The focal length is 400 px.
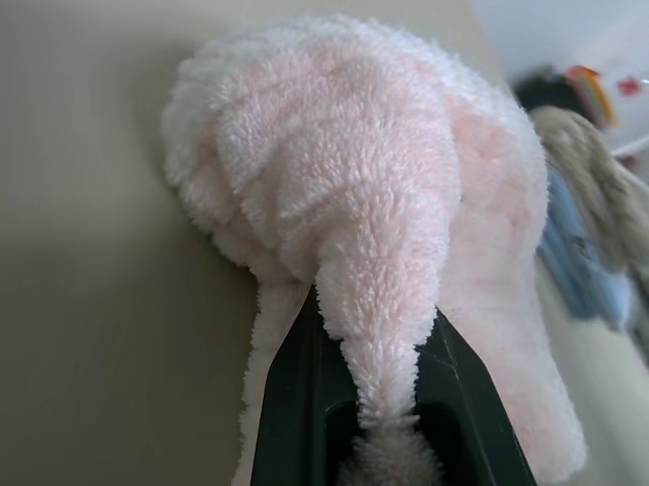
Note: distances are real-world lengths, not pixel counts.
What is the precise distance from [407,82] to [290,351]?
0.191ft

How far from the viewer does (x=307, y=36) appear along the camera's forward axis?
0.305 feet

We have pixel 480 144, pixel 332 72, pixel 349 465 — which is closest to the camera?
pixel 349 465

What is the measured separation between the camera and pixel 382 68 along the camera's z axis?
8.3 cm

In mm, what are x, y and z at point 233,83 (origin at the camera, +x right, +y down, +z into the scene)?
(-20, -36, 88)

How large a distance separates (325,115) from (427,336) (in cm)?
4.6

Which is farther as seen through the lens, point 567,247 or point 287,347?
point 567,247

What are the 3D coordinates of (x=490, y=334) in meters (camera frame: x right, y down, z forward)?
(0.045, 0.024, 0.107)

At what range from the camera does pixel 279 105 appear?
84mm

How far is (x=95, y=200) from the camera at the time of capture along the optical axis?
3.50 inches

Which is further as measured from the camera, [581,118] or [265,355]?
[581,118]

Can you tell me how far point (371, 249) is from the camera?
63 mm

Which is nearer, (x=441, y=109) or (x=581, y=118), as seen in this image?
(x=441, y=109)

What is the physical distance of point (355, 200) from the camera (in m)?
0.068

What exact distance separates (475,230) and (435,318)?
0.062 m

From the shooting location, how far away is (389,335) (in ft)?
0.199

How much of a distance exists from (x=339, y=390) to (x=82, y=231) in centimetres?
6.5

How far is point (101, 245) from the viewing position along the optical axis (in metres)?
0.088

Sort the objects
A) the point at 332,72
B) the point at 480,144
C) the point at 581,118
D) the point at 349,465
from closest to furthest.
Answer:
1. the point at 349,465
2. the point at 332,72
3. the point at 480,144
4. the point at 581,118

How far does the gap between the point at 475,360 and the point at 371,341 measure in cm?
1.8

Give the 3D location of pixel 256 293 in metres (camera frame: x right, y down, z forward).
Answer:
(-0.018, 0.013, 0.106)

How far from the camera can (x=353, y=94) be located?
0.079m

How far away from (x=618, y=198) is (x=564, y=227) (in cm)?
4.7
